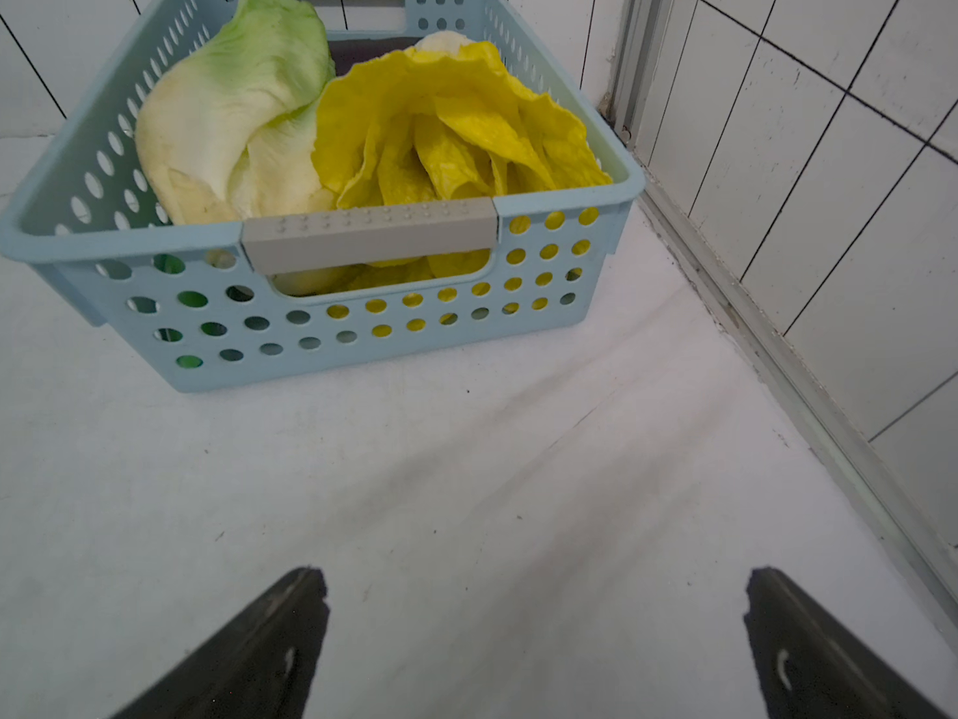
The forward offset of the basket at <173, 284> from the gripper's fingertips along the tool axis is 0.070 meters.
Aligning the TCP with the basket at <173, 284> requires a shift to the left.
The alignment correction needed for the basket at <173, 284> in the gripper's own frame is 0.117 meters left and 0.041 meters up.
